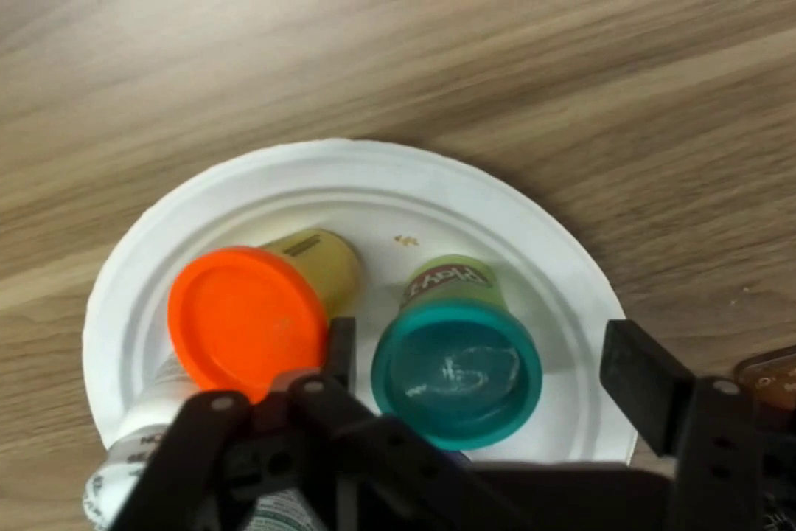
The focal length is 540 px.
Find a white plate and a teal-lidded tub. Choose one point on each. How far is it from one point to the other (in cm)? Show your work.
White plate: pixel (379, 166), depth ≈ 17.4 cm
Teal-lidded tub: pixel (456, 376), depth ≈ 16.0 cm
Difference in the image plane ≈ 6.9 cm
Depth difference = 17.4 − 16.0 = 1.4 cm
Straight-line distance = √(difference in the image plane² + depth difference²) = √(6.9² + 1.4²) = 7.0 cm
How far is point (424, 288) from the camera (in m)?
0.176
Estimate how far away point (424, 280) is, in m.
0.184
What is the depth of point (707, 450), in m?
0.091
